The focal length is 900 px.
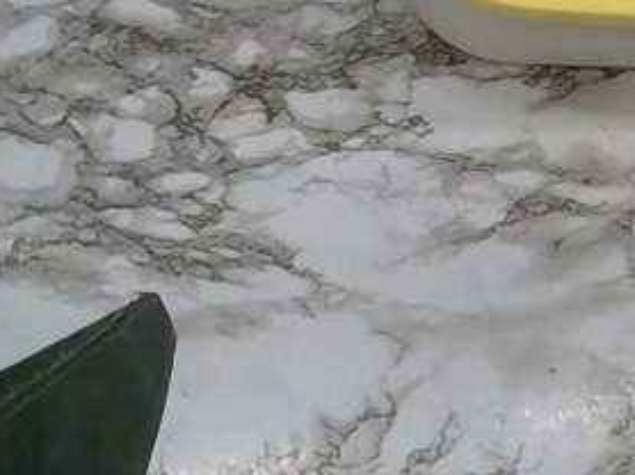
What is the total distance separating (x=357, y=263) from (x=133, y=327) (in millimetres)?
261

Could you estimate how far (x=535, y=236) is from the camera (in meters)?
0.401

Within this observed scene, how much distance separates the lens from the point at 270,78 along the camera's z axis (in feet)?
1.411

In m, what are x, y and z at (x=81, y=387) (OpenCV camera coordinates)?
(-0.030, 0.019, 0.122)

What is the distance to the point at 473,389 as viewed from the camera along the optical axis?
378 mm

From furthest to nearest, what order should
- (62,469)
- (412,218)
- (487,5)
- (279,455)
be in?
1. (412,218)
2. (279,455)
3. (487,5)
4. (62,469)

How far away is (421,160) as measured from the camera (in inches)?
16.33

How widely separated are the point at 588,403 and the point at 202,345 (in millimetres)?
166

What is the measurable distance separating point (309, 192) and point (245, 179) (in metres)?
0.029

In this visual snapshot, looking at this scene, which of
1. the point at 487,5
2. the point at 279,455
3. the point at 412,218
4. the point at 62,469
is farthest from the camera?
the point at 412,218

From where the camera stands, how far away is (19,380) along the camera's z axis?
115mm

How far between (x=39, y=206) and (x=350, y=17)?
0.552 ft

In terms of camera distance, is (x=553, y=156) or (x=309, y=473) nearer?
(x=309, y=473)

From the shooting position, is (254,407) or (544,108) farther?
(544,108)

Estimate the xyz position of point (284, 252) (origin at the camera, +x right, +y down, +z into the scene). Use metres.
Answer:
(-0.013, 0.006, 0.400)

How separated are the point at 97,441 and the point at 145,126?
308 millimetres

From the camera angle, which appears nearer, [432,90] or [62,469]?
[62,469]

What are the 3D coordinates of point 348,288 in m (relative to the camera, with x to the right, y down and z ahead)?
(0.014, 0.022, 0.394)

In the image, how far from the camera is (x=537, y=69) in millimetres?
431

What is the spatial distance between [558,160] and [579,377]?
0.341 feet

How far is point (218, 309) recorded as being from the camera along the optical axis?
39.2cm

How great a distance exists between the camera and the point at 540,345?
1.258 ft

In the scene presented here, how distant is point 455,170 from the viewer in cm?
41.3
